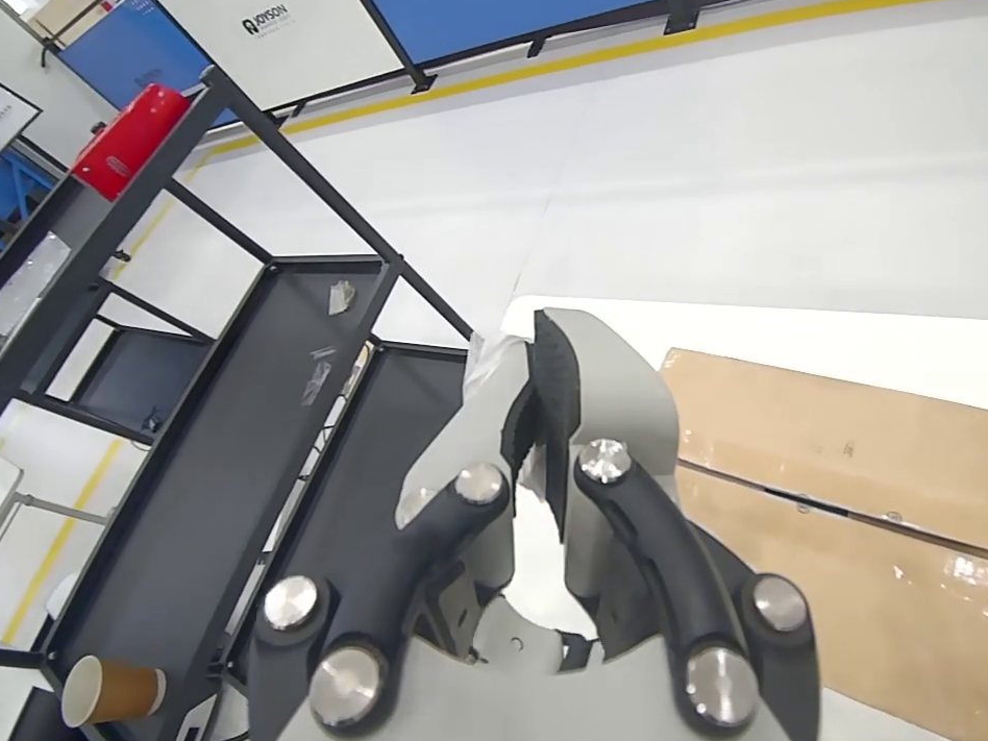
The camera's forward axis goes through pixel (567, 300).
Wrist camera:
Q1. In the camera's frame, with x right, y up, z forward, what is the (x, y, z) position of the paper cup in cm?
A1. [-55.5, -43.2, 56.7]

